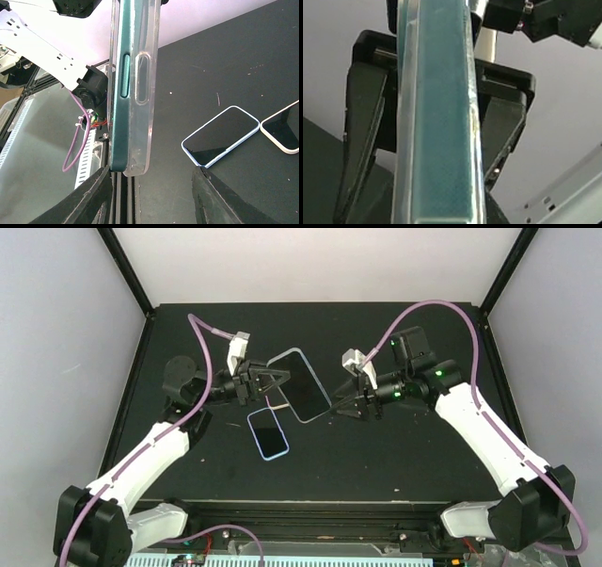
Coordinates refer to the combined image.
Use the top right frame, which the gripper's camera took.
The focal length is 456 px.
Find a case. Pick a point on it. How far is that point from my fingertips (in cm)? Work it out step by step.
Where the fingertips would meet: at (434, 207), depth: about 9.6 cm
Case: at (438, 151), depth: about 6.5 cm
Ahead = object depth - fingertip depth = 6.5 - 9.6 = -3.1 cm
Right of the fingertips: about 0.0 cm
Down from the fingertips: about -1.9 cm
Distance = sqrt(ahead^2 + right^2 + down^2) = sqrt((-3.1)^2 + 0.0^2 + (-1.9)^2) = 3.6 cm
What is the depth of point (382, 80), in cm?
22.8
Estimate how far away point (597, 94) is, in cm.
78.3
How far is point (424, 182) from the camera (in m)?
0.062
